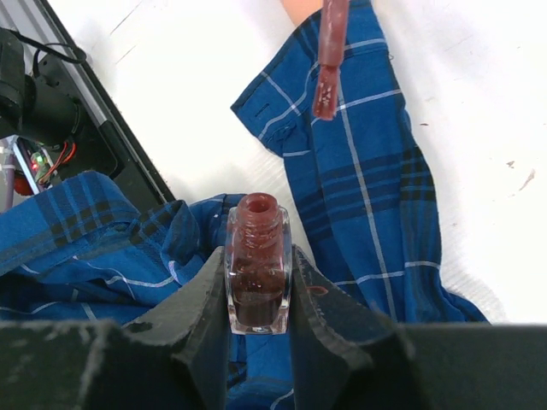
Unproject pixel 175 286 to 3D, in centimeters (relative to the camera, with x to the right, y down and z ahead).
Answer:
(-6.2, 5.2, 23.1)

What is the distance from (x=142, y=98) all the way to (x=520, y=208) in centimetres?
36.3

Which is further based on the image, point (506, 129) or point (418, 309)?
point (506, 129)

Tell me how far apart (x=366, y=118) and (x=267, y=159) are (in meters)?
0.103

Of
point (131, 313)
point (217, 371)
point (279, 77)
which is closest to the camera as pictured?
point (217, 371)

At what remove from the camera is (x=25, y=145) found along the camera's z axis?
0.420m

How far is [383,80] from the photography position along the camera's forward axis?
0.870ft

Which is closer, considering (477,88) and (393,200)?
(393,200)

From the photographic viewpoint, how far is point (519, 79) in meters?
0.286

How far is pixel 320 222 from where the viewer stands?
294 millimetres

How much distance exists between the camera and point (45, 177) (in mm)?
406

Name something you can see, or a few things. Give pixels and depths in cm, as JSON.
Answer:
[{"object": "open bottle", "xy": [258, 265], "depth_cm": 10.7}, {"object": "plaid sleeve", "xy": [362, 171], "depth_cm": 26.3}]

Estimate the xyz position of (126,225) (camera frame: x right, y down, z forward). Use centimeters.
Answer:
(-8.4, 1.2, 20.9)

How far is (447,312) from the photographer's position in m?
0.250

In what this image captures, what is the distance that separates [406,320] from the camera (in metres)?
0.238

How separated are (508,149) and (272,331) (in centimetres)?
25.1

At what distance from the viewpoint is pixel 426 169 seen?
25.4 cm

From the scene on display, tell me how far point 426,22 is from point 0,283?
373 mm
